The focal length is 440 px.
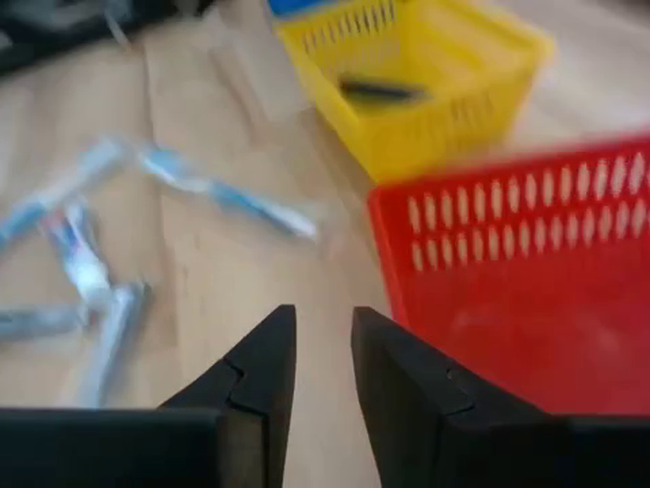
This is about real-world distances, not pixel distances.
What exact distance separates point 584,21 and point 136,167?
1.183 ft

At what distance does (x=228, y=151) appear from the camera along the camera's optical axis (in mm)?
323

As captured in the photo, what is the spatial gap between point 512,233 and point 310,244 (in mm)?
103

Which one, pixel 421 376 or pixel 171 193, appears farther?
pixel 171 193

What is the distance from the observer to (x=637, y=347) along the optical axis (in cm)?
18.0

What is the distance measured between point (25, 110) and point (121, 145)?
178mm

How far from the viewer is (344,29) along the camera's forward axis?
332 mm

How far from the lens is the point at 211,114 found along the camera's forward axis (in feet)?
1.183

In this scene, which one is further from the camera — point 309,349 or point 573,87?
point 573,87

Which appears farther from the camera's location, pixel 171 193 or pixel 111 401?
pixel 171 193

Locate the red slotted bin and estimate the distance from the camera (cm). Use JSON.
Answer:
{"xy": [511, 258], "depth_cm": 21.3}

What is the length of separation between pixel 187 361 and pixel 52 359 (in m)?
0.081

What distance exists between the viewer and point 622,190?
190mm

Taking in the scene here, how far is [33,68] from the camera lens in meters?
0.513

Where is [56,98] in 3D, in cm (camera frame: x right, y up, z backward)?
(-28.4, 15.4, -44.2)

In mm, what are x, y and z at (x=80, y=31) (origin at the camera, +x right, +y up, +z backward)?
(-298, 258, -511)

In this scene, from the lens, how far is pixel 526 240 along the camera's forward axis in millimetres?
206

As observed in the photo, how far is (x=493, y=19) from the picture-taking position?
0.265 meters
